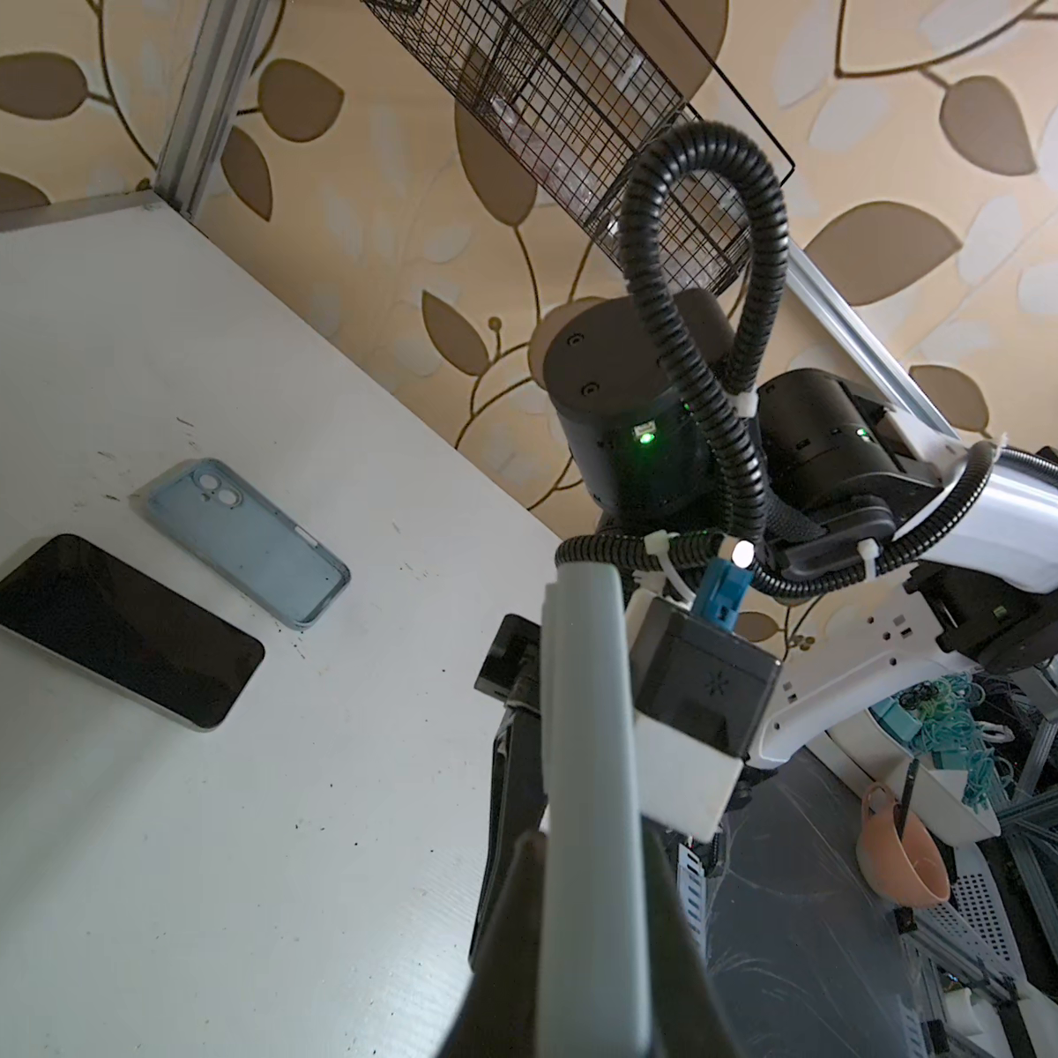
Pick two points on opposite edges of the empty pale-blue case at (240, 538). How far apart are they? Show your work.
Actual size ≈ 7.5 cm
Endpoints: (215, 571), (269, 501)
Size in the image = sqrt((269 - 215)^2 + (571 - 501)^2) = 88 px
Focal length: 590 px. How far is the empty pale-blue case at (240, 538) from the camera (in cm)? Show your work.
Distance from the camera = focal length * actual size / size in the image = 590 * 7.5 / 88 = 50.3 cm
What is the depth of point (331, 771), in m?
0.42
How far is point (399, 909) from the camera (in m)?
0.41
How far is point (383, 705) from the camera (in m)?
0.48
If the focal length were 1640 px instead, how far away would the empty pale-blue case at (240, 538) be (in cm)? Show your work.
Distance from the camera = focal length * actual size / size in the image = 1640 * 7.5 / 88 = 139.8 cm
